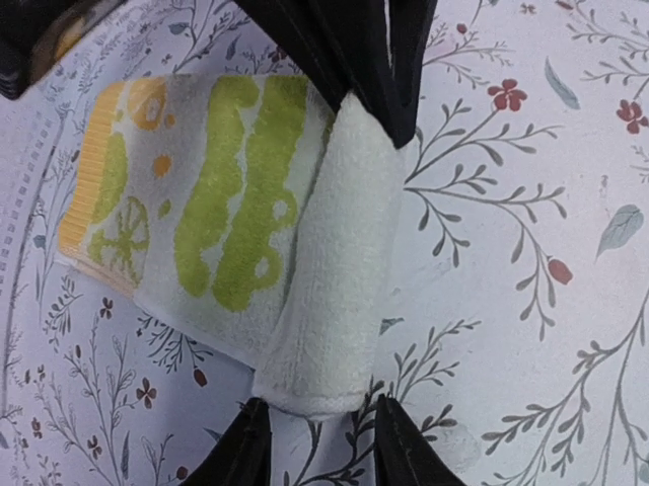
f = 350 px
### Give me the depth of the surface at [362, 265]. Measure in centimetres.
9.7

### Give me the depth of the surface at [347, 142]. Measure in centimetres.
10.4

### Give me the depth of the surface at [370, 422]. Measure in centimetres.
10.9

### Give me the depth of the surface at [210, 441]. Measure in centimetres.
12.5

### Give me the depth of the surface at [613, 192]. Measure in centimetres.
10.2

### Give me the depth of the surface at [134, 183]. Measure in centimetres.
15.2

